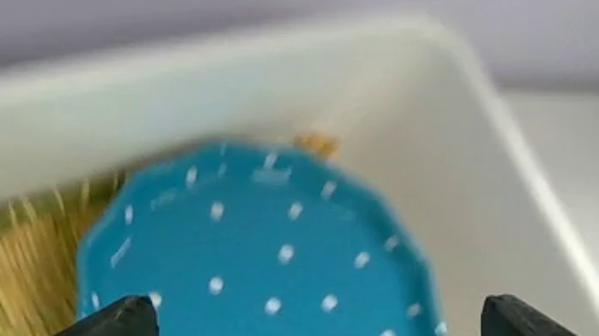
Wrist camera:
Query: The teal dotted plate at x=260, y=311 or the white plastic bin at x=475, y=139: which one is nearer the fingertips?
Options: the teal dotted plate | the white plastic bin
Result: the teal dotted plate
